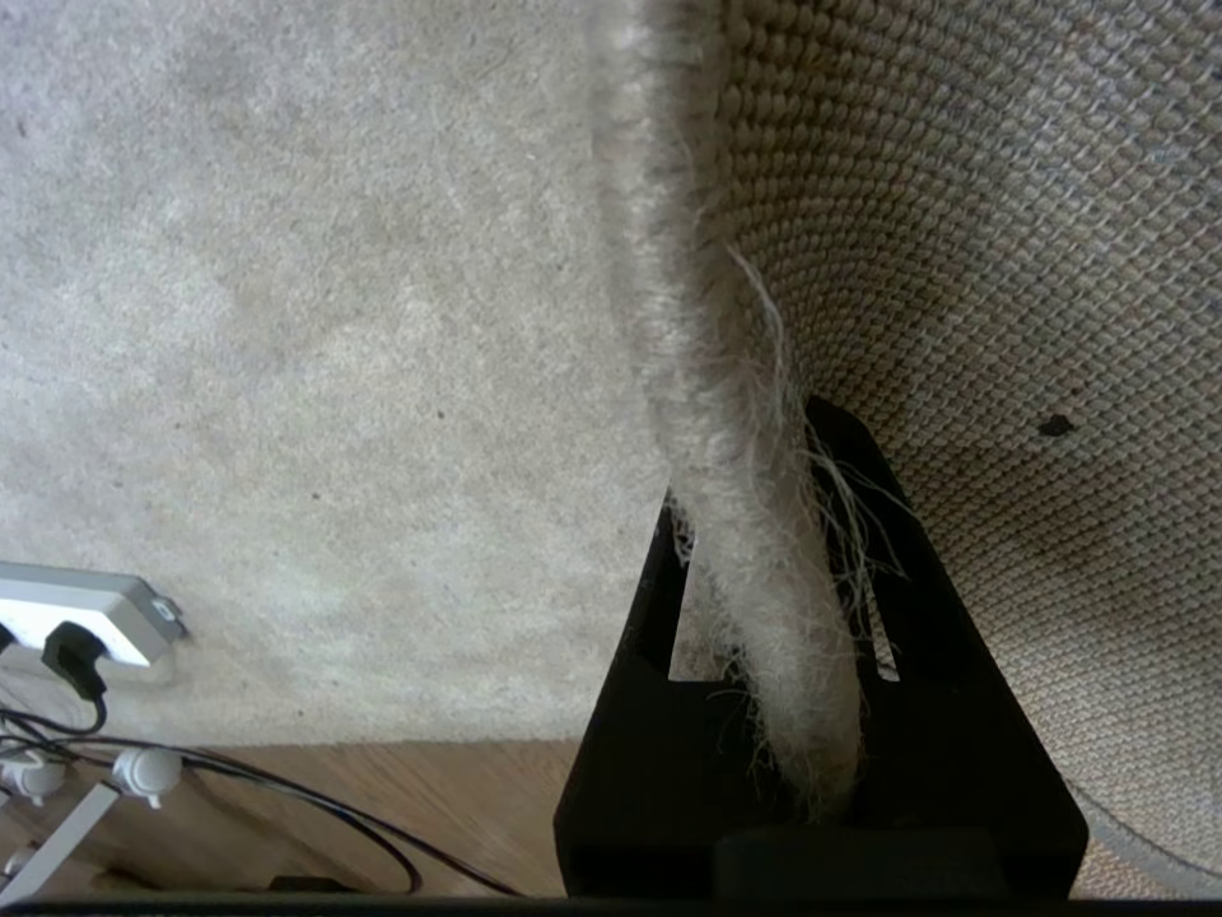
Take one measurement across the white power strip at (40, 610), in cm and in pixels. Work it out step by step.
Physical size: about 5.7 cm
Edges: (34, 647), (48, 566)
Size in the image = sqrt((48 - 34)^2 + (647 - 566)^2) = 82 px
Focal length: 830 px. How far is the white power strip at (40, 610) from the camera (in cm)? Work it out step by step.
Distance = focal length * physical size / size in the image = 830 * 5.7 / 82 = 57.7 cm
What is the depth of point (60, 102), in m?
0.29
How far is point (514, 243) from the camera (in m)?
0.29
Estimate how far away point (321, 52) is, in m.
0.26
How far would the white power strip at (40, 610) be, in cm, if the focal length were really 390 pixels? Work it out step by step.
Distance = focal length * physical size / size in the image = 390 * 5.7 / 82 = 27.1 cm
